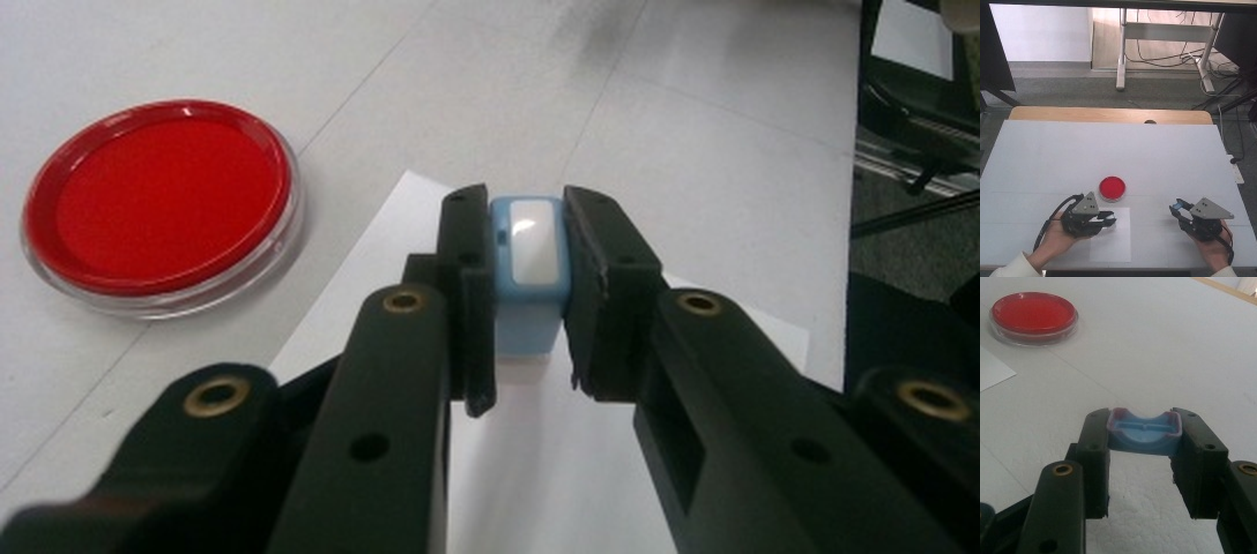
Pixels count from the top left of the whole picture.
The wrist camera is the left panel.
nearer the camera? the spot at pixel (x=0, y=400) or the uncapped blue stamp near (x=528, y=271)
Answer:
the uncapped blue stamp near (x=528, y=271)
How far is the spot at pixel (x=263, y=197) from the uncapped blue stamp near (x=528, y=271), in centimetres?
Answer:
approximately 10.2 cm
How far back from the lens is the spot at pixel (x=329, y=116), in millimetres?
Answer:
approximately 196 mm
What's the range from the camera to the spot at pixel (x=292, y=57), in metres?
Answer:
approximately 0.212 m
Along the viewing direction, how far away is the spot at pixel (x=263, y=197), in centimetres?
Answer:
approximately 15.9 cm
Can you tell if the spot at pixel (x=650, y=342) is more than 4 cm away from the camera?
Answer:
yes
